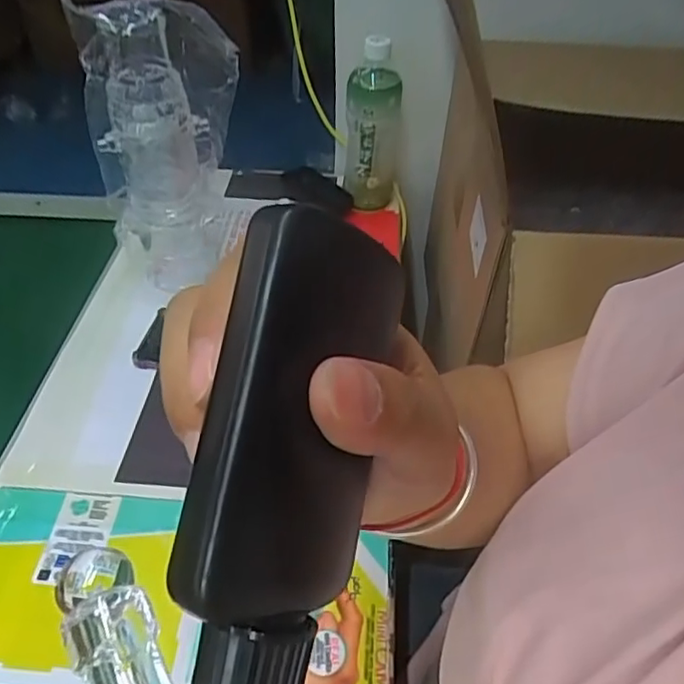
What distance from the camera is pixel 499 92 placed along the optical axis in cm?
51.3

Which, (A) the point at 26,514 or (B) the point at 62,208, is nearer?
(A) the point at 26,514

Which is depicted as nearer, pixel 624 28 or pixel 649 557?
pixel 649 557

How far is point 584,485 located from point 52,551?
395 mm

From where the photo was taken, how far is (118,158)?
57.4 centimetres

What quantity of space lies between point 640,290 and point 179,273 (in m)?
0.491

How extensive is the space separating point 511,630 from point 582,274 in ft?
0.933

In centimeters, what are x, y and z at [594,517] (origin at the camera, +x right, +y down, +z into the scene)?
(10.7, 7.5, 26.0)

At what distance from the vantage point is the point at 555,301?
46.2 centimetres

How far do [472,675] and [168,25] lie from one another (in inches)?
20.37

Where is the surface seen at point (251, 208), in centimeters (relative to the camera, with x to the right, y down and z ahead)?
(-11.7, -17.3, 79.5)

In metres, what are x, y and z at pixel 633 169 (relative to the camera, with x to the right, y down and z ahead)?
(0.374, -0.221, 0.787)

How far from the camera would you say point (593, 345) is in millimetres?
320

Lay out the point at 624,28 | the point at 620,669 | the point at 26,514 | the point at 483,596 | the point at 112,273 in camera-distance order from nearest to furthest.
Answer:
the point at 620,669 → the point at 483,596 → the point at 26,514 → the point at 624,28 → the point at 112,273

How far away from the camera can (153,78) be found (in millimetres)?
534

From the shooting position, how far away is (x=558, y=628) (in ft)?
0.802

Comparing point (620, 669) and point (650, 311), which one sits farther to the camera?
point (650, 311)

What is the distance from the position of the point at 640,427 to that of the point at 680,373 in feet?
0.092

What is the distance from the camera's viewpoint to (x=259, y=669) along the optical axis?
0.132 metres

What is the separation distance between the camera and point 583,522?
26.5cm

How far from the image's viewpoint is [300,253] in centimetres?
13.7

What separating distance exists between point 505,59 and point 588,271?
193 millimetres

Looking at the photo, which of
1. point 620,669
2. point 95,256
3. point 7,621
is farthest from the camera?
point 95,256
